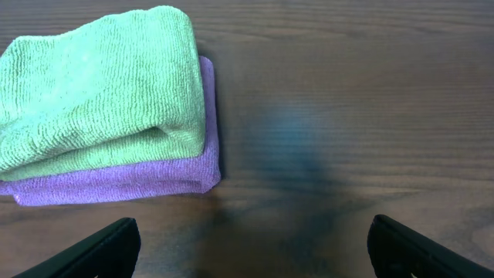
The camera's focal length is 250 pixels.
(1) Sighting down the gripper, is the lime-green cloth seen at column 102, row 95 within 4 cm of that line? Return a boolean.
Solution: false
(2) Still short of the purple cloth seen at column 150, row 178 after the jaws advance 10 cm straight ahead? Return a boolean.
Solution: false
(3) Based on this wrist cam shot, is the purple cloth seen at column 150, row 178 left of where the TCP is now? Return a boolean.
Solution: true
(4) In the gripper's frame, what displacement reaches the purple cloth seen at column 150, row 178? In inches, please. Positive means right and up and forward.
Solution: [-2.6, -1.0, 2.7]
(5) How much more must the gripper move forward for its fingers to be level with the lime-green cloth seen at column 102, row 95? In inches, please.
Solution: 2.4
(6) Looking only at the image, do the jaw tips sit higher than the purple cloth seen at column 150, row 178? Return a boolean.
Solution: false
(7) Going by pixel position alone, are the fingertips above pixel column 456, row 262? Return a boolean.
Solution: true
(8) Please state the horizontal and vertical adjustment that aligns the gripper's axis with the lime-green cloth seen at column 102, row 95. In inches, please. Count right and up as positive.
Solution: [-3.1, 1.4]
